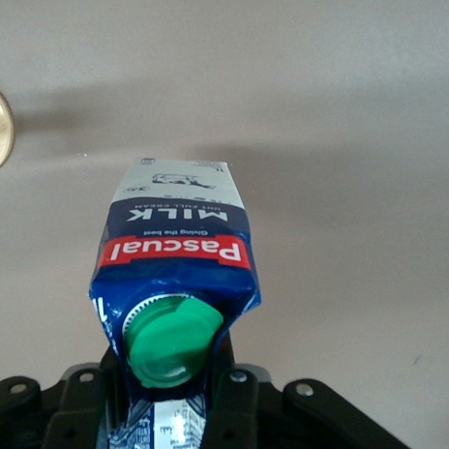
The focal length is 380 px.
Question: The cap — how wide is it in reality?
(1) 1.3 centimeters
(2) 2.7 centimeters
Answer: (2)

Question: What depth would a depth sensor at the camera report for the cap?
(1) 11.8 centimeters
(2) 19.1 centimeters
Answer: (1)

